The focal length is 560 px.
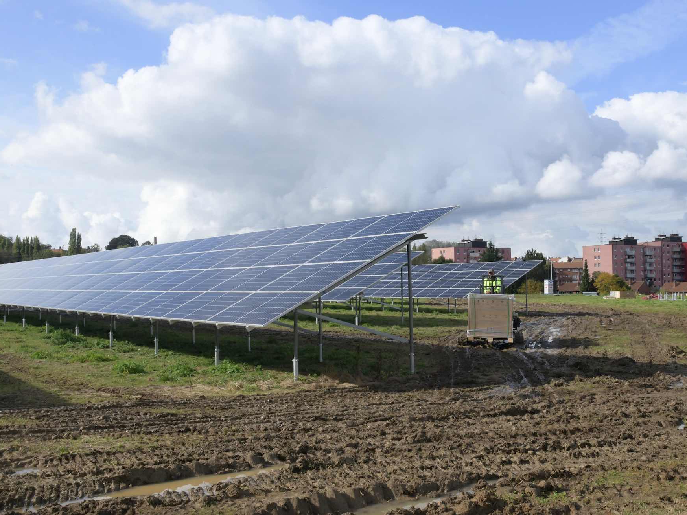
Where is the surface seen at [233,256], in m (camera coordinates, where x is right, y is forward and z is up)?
(-5.46, 27.53, 0.06)

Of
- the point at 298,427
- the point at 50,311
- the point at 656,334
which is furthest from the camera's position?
the point at 50,311

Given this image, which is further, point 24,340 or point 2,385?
point 24,340

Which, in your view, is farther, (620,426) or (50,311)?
(50,311)

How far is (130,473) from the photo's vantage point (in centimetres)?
842

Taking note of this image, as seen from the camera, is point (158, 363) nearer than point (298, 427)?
No

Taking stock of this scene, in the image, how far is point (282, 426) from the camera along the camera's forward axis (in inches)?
464

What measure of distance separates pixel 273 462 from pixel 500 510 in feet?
12.5

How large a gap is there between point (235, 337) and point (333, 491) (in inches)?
881

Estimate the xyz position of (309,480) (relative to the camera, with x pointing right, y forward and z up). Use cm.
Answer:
(-52, 844, -339)

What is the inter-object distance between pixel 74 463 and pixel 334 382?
920 centimetres

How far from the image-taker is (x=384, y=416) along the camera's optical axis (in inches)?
505

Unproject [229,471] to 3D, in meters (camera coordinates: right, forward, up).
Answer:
(-1.84, 8.99, -3.48)

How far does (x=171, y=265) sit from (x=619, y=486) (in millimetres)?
27428

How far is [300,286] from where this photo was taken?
58.6 feet

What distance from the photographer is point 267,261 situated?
23258mm

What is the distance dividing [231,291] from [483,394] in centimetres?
981

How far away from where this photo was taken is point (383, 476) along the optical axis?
8613 mm

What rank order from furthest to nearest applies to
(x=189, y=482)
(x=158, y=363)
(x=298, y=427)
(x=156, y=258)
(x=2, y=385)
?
(x=156, y=258), (x=158, y=363), (x=2, y=385), (x=298, y=427), (x=189, y=482)

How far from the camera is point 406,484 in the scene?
823 centimetres

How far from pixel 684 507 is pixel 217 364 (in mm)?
15719

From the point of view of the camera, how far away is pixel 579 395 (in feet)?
50.8

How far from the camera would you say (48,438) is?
10640 millimetres
